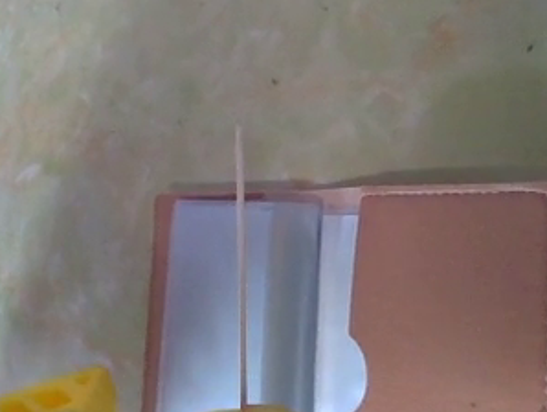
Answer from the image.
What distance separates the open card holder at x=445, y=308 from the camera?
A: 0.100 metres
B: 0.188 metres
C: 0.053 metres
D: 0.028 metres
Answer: B
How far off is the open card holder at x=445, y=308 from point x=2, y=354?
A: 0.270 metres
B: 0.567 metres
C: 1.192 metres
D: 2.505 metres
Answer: A
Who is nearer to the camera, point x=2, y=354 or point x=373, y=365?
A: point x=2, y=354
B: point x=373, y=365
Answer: B
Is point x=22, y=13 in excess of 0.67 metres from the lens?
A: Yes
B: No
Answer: B
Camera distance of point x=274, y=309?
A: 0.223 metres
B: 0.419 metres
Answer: A
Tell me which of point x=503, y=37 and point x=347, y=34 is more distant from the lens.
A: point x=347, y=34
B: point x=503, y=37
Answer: A
